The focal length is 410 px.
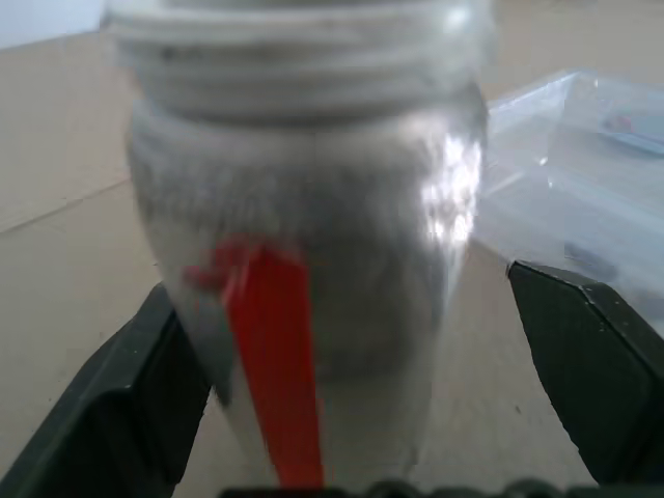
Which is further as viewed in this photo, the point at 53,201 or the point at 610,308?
the point at 53,201

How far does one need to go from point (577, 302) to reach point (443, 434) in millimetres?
61

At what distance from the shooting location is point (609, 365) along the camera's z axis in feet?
0.220

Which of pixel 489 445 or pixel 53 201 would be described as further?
pixel 53 201

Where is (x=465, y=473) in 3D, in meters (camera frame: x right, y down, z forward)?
(0.035, 0.059, 0.107)

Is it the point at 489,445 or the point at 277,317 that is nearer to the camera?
the point at 277,317

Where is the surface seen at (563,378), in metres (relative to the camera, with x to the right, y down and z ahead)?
(0.045, 0.025, 0.078)

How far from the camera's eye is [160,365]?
0.064 meters

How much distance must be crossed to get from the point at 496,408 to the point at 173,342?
0.316ft

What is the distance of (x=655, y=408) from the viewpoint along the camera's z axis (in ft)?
0.194

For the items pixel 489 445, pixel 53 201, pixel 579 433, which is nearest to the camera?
pixel 579 433

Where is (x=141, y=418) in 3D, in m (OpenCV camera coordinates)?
(-0.029, 0.025, 0.061)

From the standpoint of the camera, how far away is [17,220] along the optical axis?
0.196 metres

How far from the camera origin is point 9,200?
209 millimetres

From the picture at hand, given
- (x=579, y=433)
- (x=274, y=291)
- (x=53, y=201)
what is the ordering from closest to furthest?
1. (x=274, y=291)
2. (x=579, y=433)
3. (x=53, y=201)

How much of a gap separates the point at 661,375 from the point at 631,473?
1.6 cm

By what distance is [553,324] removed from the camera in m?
0.082

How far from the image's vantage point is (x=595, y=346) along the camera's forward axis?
0.071 m

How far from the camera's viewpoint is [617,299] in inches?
2.86

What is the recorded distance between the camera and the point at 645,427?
60mm

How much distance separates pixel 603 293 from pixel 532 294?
0.015 m

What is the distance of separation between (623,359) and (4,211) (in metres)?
0.254
